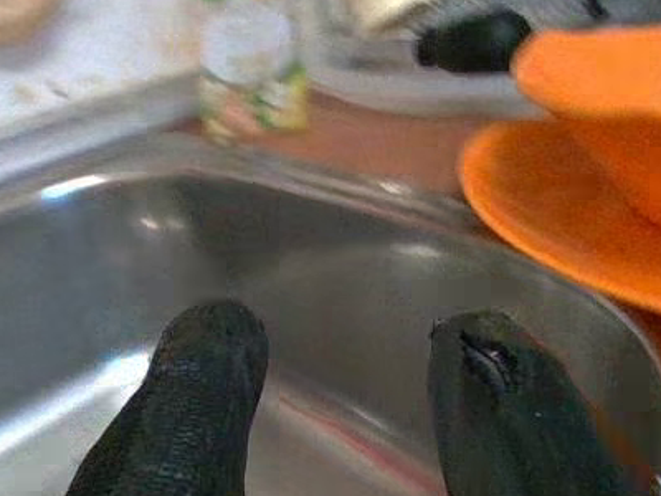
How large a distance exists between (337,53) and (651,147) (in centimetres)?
38.3

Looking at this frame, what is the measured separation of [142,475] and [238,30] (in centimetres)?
41.0

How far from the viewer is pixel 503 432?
0.237ft

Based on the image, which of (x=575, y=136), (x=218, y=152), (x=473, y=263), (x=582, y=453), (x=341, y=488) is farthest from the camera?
(x=218, y=152)

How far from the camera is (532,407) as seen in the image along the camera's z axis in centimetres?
7.2

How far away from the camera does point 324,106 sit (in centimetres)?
51.5

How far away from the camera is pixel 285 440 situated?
406 mm

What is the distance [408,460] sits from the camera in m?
0.371

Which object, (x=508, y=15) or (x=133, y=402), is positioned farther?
(x=508, y=15)

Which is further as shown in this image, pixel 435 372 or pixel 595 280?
pixel 595 280

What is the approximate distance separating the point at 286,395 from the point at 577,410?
36.5 centimetres

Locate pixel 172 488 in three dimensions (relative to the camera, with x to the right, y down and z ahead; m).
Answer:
(-0.014, 0.022, 0.059)

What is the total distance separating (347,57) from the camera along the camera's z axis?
550mm

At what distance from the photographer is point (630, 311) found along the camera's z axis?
238 millimetres

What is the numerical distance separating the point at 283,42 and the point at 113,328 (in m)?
0.223

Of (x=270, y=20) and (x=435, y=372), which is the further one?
(x=270, y=20)

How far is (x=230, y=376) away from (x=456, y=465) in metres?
0.032

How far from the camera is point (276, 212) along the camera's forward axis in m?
0.384

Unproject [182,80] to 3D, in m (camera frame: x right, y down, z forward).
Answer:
(-0.118, -0.133, 0.530)

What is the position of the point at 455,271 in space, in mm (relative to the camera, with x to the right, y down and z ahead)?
(56, 12, 307)

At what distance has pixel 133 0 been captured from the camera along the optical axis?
50.8 centimetres

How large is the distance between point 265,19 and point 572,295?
0.279 metres

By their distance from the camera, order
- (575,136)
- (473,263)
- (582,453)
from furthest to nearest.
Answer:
(473,263)
(575,136)
(582,453)
